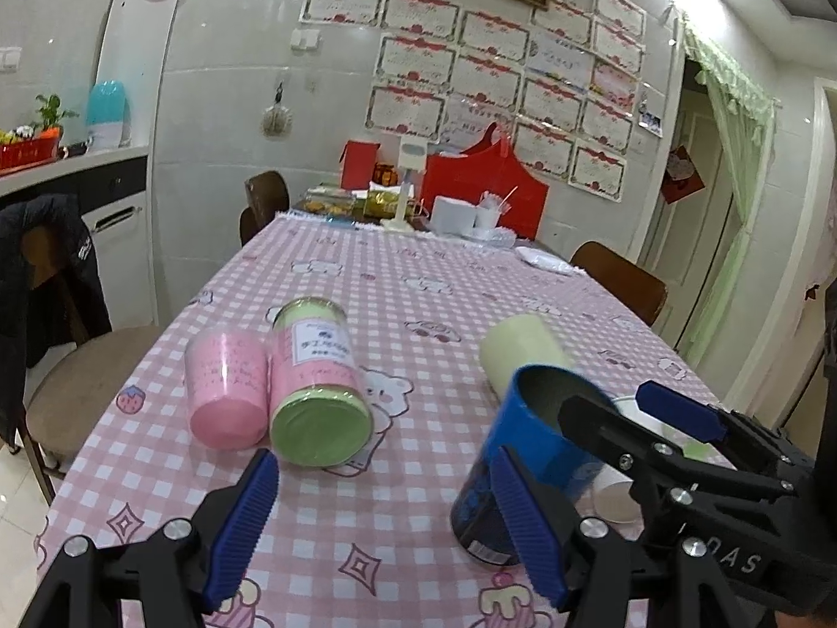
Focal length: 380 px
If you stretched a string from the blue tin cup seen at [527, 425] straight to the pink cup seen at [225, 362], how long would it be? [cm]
18.8 cm

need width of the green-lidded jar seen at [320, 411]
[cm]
6.0 cm

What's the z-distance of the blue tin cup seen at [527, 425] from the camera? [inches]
6.0 in

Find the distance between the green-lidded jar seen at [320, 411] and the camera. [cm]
22.2 cm

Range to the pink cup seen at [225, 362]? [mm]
236 mm

